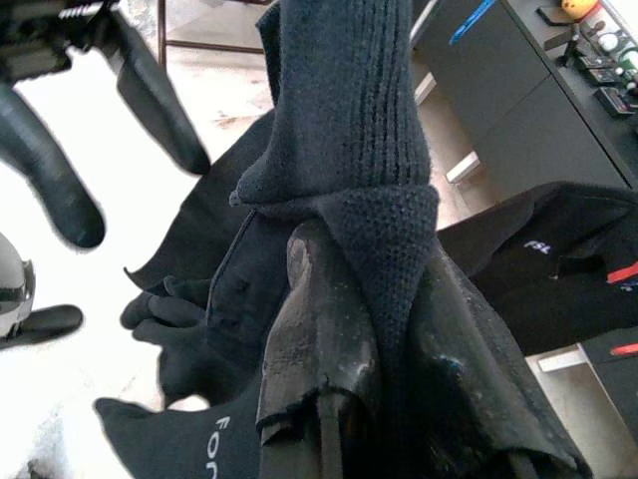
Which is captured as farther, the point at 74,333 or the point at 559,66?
the point at 559,66

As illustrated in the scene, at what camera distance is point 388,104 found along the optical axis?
6.2cm

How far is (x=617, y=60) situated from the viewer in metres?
1.171

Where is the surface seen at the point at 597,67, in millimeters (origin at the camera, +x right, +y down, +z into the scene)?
(763, -457, 1103)

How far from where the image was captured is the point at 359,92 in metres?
0.063

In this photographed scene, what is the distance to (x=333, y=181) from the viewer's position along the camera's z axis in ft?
0.233

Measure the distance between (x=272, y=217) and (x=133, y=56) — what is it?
0.120m

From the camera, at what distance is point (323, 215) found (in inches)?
2.69

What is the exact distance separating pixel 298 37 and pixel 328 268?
41 mm

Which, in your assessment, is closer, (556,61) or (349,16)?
(349,16)

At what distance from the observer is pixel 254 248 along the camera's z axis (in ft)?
0.464

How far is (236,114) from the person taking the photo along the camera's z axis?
1.231 meters

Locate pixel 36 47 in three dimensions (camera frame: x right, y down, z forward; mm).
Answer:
(-122, -80, 173)

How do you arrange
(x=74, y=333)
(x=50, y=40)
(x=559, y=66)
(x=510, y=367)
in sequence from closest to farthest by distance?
(x=510, y=367)
(x=50, y=40)
(x=74, y=333)
(x=559, y=66)

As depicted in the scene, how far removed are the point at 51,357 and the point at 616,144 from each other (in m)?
1.321

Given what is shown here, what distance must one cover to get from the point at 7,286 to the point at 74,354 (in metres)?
0.364

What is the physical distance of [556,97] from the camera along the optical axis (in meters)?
1.023

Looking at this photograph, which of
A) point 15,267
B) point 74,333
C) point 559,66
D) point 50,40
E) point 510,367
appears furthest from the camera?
point 559,66

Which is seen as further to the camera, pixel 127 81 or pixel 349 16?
pixel 127 81

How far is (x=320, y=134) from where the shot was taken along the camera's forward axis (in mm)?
72

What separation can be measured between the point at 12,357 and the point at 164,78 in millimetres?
806

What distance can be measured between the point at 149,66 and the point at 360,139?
0.165 metres

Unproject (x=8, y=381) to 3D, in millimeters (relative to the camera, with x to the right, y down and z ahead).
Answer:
(-567, 269, 731)
